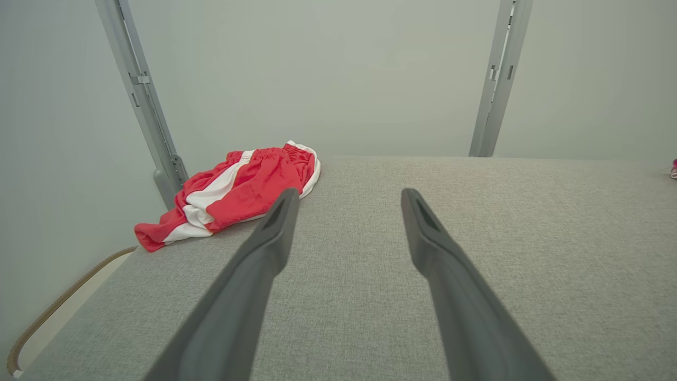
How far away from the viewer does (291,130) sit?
811 millimetres

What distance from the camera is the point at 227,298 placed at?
6.1cm

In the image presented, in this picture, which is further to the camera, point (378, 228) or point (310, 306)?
point (378, 228)

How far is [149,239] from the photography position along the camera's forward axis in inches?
12.31

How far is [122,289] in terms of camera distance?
0.265 meters

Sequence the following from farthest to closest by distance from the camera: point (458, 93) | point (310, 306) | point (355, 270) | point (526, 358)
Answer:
point (458, 93) → point (355, 270) → point (310, 306) → point (526, 358)

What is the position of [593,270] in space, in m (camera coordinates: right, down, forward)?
(0.249, 0.085, 0.240)

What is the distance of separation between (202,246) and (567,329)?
36.4cm

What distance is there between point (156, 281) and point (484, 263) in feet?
1.107

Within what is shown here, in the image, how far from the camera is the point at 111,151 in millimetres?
606

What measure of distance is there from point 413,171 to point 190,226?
0.337m

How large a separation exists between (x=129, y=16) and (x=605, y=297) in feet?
3.531

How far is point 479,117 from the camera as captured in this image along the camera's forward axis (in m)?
0.741

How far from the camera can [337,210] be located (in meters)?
0.341

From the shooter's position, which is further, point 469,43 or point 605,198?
point 469,43

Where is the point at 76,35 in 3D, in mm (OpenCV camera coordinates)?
(-549, -311, 509)

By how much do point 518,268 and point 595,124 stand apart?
0.772 metres

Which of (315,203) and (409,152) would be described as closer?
(315,203)

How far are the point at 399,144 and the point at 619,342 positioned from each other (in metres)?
0.661

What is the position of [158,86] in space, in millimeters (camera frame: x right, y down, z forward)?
(-544, -294, 773)

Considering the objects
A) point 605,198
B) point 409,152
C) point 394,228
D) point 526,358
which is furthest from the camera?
point 409,152

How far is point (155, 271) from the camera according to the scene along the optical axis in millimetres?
280

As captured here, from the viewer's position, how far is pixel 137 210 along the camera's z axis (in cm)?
68.0
